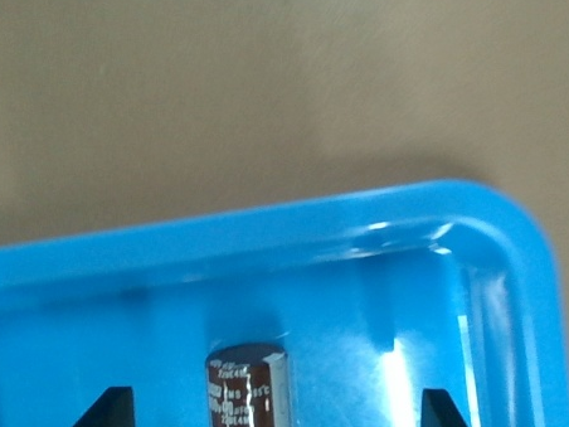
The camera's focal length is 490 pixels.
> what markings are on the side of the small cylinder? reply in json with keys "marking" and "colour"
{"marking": "rows of small printed characters, with a plain pale stripe down one side", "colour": "whitish on dark brown"}
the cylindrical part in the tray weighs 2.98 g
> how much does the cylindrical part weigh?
2.98 g
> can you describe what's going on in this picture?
a shiny blue plastic tray with a rounded corner sits on a plain brownish surface. inside it is a small dark cylinder with pale printing, partly cut off by the bottom of the photo. two black gripper tips poke in from the bottom edge on either side of it.
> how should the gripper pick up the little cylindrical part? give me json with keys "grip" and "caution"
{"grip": "close gently on both sides of the cylinder's body", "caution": "don't squeeze hard, and watch that it doesn't roll or slip on the smooth tray"}
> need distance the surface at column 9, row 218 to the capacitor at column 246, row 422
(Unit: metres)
0.122 meters.
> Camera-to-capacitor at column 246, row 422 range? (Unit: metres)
0.162 meters.
